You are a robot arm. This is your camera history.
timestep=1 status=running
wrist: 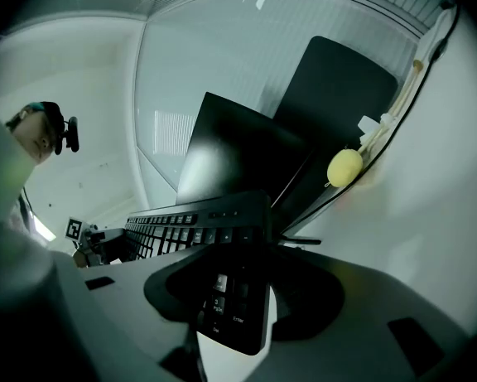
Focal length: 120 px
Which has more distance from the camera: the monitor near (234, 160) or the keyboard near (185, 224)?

The monitor

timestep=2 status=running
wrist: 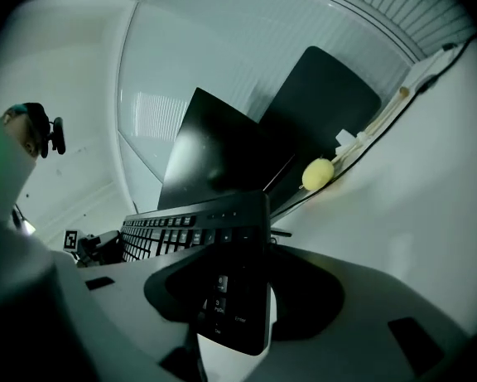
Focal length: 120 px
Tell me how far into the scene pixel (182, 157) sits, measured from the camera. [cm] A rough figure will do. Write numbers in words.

Forty-two centimetres

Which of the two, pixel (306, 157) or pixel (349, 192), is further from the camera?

Pixel (306, 157)

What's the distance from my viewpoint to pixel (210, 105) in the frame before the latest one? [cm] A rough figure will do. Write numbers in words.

Thirty-three centimetres

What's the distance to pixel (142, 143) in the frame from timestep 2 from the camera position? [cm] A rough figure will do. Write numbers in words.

Eighty-four centimetres

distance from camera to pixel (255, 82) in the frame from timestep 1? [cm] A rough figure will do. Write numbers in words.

Thirty-three centimetres

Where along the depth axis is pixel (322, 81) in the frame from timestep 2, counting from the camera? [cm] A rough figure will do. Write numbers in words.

Twenty-one centimetres

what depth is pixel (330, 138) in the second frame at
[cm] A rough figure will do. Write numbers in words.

Twenty-eight centimetres

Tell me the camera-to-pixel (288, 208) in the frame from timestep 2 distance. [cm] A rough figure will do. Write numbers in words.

Thirty-seven centimetres

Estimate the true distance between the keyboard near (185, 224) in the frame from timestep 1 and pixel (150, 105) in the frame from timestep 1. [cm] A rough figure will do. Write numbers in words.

One hundred eleven centimetres

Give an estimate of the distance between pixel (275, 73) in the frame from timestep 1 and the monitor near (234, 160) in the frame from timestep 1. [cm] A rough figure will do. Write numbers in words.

Thirty-one centimetres

